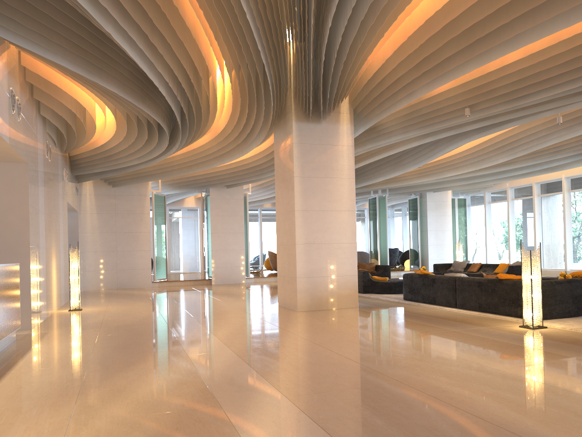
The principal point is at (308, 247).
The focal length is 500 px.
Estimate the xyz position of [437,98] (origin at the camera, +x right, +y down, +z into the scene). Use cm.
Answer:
(240, -278, 938)

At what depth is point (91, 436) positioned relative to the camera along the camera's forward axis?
3.10m

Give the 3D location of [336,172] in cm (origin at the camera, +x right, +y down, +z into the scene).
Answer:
(53, -144, 964)

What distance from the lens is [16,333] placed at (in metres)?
7.50

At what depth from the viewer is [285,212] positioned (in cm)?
990

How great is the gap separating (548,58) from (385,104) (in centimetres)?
263

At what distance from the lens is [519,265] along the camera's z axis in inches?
541

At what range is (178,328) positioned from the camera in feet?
25.1

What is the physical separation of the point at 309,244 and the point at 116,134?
6113 mm

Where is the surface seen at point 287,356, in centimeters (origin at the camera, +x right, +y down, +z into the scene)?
(-22, 115, 534)

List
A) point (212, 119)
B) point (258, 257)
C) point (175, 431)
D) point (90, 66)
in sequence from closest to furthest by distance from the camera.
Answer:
1. point (175, 431)
2. point (90, 66)
3. point (212, 119)
4. point (258, 257)

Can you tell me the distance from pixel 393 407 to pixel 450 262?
1920 cm

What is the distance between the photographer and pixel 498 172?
57.4ft

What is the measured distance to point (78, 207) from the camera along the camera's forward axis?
16.7m

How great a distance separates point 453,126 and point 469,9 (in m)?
4.68

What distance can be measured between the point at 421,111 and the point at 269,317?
16.5 feet

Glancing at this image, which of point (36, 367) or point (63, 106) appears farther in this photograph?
point (63, 106)

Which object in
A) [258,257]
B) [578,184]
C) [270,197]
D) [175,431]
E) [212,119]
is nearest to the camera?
[175,431]

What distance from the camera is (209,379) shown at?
4.43m

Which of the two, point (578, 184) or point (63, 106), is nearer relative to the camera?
point (63, 106)

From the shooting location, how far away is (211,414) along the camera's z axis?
11.4ft

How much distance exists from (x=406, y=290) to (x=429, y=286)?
0.86 meters

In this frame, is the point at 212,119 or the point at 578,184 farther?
the point at 578,184
